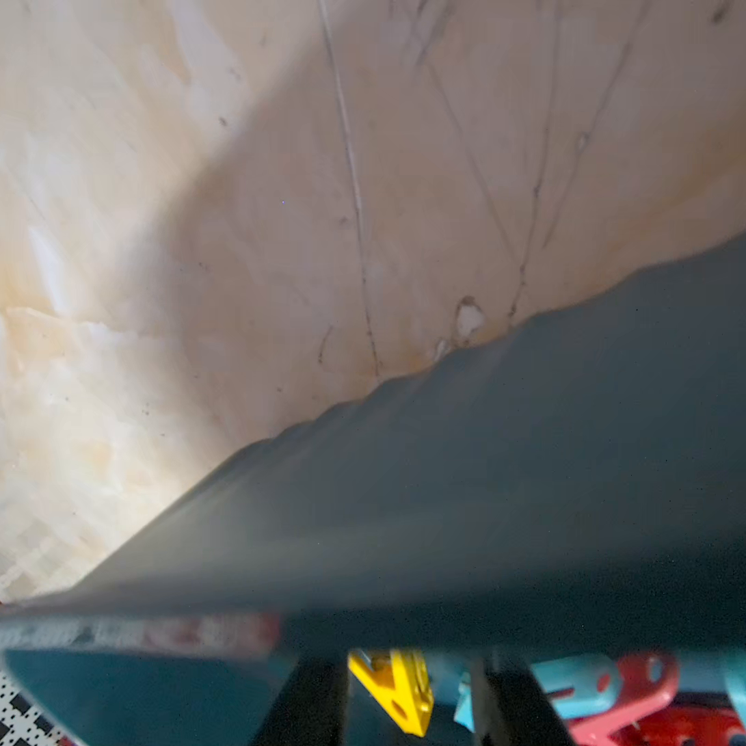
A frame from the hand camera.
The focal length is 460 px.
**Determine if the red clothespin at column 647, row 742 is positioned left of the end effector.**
no

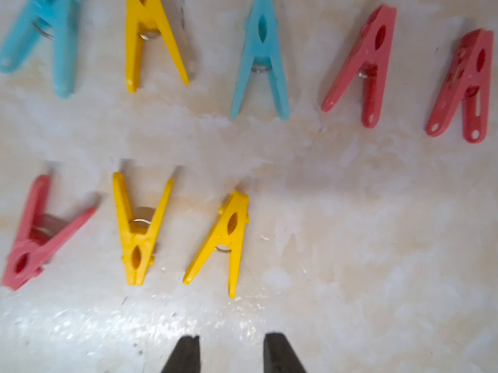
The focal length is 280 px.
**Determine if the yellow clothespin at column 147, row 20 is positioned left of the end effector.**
yes

